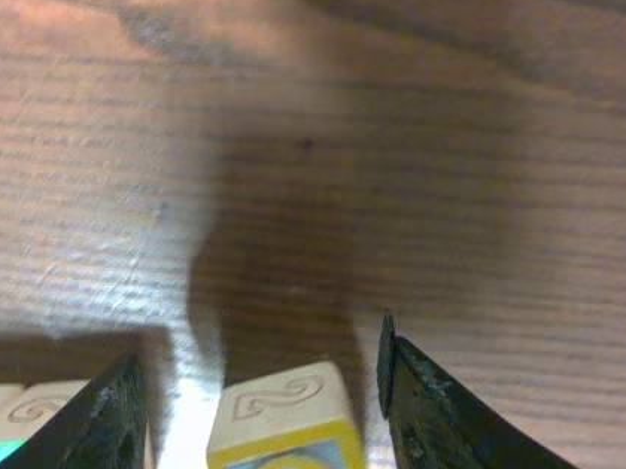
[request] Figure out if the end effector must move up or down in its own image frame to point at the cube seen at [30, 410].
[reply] down
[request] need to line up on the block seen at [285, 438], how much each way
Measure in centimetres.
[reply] right by 0.6 centimetres and down by 0.7 centimetres
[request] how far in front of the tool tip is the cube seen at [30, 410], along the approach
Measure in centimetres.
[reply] 0.9 centimetres
